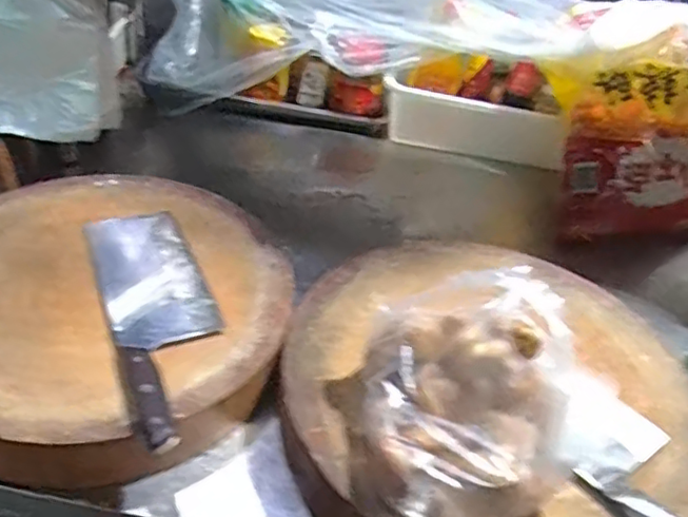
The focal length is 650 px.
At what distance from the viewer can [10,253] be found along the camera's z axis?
2.436 feet

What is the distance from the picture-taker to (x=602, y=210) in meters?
1.07

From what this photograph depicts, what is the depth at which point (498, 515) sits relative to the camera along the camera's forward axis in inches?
20.45

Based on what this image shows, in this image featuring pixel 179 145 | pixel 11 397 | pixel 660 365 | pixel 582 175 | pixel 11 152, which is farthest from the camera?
pixel 179 145

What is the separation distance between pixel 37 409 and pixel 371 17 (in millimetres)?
942

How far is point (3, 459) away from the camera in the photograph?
0.58 m

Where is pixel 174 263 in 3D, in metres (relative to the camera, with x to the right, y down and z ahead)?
(-0.202, 0.006, 0.765)

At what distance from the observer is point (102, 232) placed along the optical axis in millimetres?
798

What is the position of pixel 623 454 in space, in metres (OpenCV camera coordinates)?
(0.266, 0.186, 0.623)

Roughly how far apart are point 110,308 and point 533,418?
443 millimetres

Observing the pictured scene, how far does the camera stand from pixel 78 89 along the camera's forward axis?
89.4 cm

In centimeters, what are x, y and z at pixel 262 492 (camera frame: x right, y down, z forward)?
(-8.0, 23.0, 63.6)

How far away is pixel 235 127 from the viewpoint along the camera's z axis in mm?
1262

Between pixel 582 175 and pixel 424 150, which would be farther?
pixel 424 150

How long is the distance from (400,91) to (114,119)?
520 mm

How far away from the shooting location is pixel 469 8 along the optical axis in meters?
1.16

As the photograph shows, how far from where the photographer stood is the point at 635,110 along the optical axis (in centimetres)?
107.5

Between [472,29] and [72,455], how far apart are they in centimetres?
95.9

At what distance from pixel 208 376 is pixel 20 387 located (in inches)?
6.87

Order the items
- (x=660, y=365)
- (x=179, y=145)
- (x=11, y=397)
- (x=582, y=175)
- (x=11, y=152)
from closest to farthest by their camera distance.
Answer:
(x=11, y=397), (x=660, y=365), (x=11, y=152), (x=582, y=175), (x=179, y=145)

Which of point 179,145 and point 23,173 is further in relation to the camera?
point 179,145

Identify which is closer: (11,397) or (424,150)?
(11,397)

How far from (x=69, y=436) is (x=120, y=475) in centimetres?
6.8
